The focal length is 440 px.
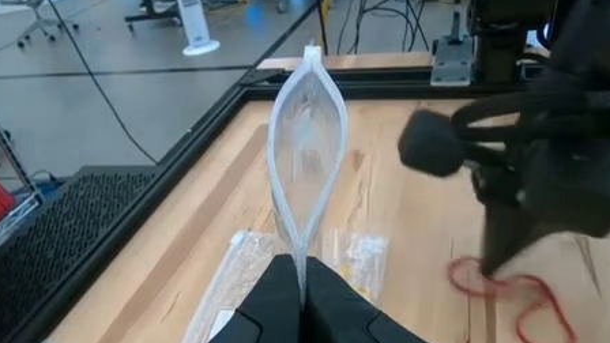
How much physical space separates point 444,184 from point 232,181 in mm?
243

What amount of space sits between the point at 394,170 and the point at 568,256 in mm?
191

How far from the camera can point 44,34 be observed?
4.63 meters

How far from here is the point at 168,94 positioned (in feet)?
9.67

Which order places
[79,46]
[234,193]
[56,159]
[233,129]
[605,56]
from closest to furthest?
[605,56] < [234,193] < [233,129] < [56,159] < [79,46]

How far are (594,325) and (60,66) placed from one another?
14.691 ft

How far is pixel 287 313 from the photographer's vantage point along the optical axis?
73 mm

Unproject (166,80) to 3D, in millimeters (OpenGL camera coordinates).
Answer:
(-1012, 658, -3173)

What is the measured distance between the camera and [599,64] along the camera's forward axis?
0.867ft

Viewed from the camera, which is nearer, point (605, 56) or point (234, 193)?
point (605, 56)

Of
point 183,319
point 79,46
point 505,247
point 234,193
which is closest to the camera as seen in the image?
point 505,247

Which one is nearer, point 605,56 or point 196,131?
point 605,56

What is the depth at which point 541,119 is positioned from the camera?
275 millimetres

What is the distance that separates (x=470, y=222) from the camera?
0.43 metres

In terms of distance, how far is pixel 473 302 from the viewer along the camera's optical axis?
35.2 cm

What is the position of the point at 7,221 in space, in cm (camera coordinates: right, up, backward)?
(-83.5, -13.7, -114.3)

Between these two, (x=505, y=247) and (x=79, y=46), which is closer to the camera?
(x=505, y=247)

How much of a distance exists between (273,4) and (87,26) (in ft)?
7.25

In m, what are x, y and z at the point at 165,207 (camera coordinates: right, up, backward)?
(-0.168, -0.043, -0.514)

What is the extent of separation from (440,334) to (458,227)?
124 millimetres

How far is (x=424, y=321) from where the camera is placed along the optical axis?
0.34 meters

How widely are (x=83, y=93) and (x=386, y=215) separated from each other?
334.0 cm

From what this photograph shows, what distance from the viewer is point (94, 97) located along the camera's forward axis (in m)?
3.13
